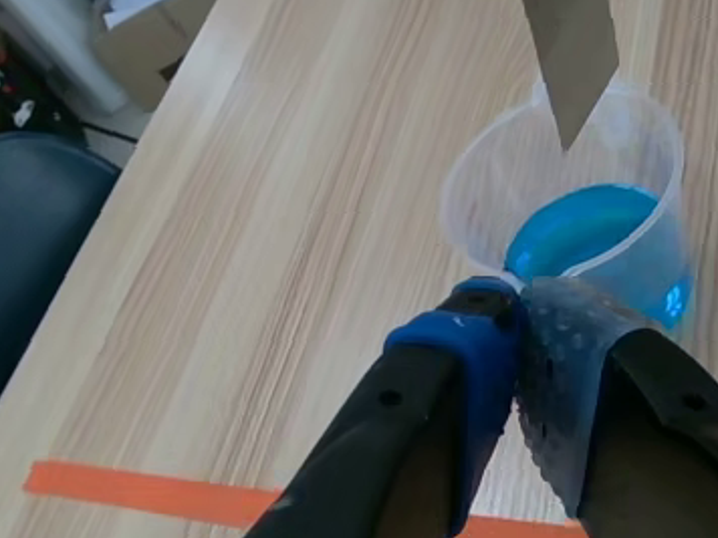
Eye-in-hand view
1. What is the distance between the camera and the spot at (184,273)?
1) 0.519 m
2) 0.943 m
1
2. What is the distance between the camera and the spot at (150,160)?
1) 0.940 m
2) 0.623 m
2
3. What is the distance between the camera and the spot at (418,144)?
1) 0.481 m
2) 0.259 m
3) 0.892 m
1
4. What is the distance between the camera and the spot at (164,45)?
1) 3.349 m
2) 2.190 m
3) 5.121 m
2
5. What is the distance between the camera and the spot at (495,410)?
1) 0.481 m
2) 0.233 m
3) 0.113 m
3
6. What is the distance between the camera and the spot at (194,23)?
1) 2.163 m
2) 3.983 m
1
